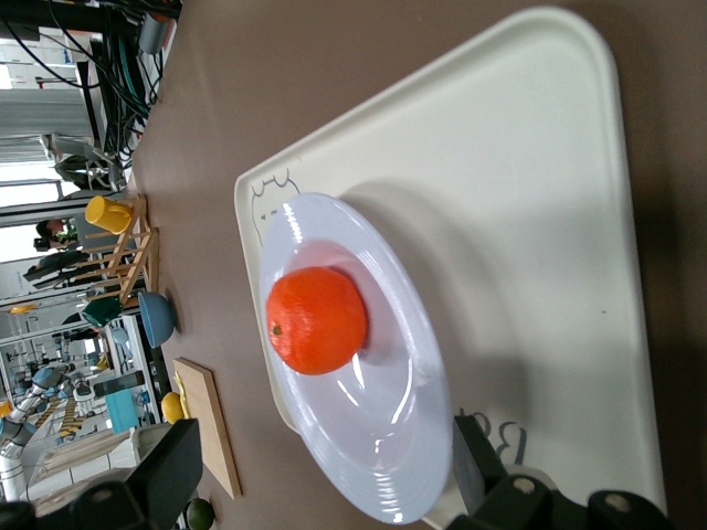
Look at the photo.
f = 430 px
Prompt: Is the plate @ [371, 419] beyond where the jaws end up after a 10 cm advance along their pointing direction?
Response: yes

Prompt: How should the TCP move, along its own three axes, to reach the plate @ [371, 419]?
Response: right 0.9 in, then down 2.8 in, then forward 5.8 in

